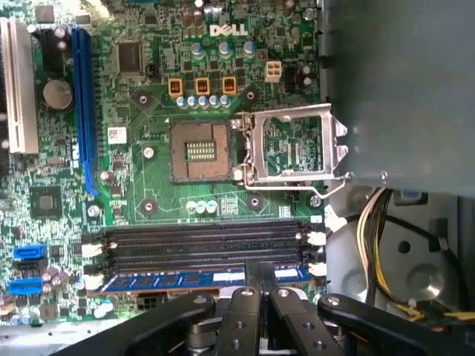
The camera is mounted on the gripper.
### xyz of the open processor socket relative to the camera, in mm, axes x forward, y left, z up.
[207, 27, 21]

### Suppose the camera sits at the origin with axes x forward, y left, z up. Where, in mm, is the ram?
[189, 34, -64]

